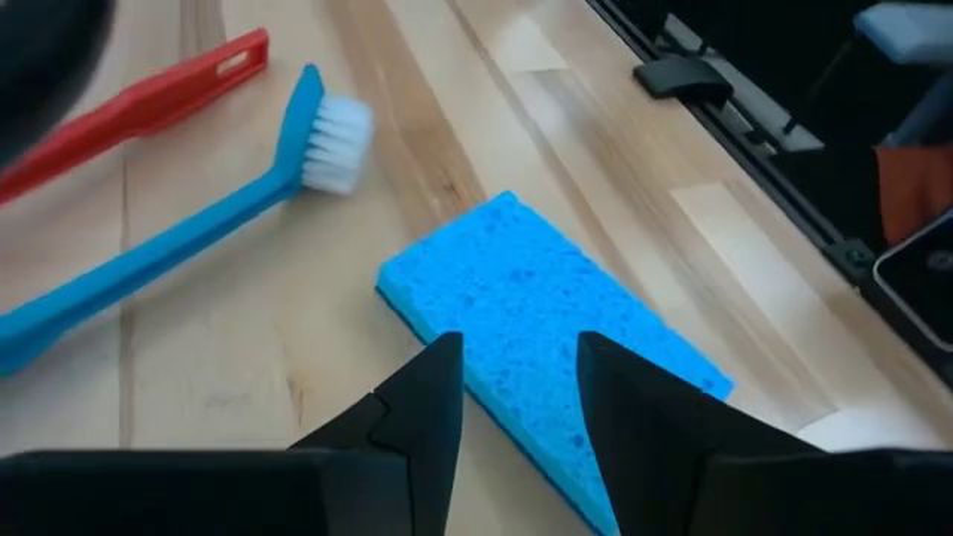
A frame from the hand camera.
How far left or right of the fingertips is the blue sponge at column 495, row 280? 0.005 m to the left
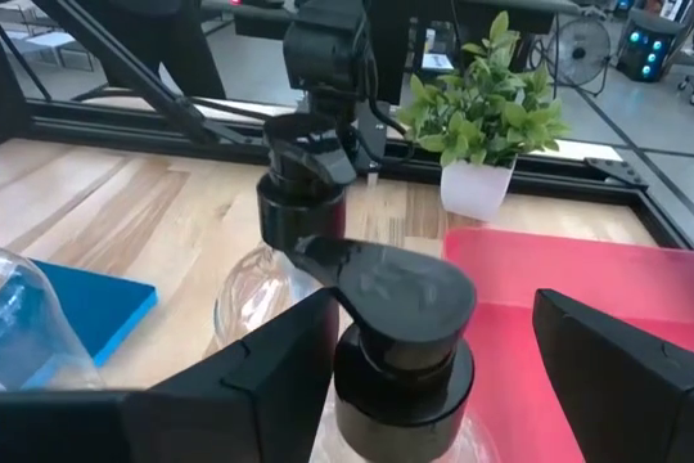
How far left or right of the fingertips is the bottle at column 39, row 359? 0.159 m to the left
